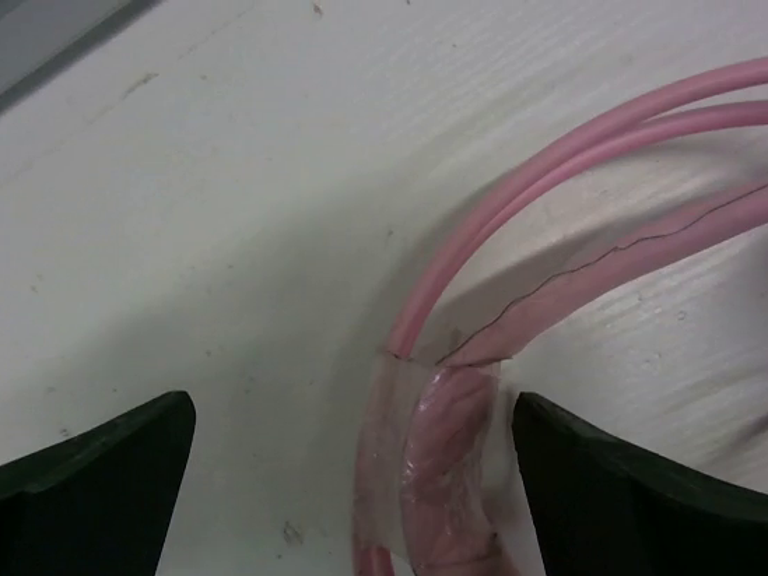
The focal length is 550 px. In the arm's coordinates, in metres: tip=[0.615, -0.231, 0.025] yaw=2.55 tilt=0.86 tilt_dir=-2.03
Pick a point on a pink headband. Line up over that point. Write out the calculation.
Pink headband: at (421, 429)
Spot straight below the gripper: (356, 398)
Error right in the image: about 0.020 m
Error up in the image: about -0.005 m
Image right, in the arm's axes = (cos(yaw), sin(yaw)) = (cos(2.55), sin(2.55)) = (-0.830, 0.558)
Image up, in the arm's axes = (-sin(yaw), cos(yaw)) = (-0.558, -0.830)
Move = error right * image right + error up * image up = 0.020 * (-0.830, 0.558) + (-0.005) * (-0.558, -0.830) = (-0.014, 0.015) m
New position = tip + move = (0.615, -0.231) + (-0.014, 0.015) = (0.601, -0.216) m
Length of the move = sqrt((-0.014)^2 + 0.015^2) = 0.021 m
Already lined up (within 0.02 m)? 0.021 >= 0.02, so no
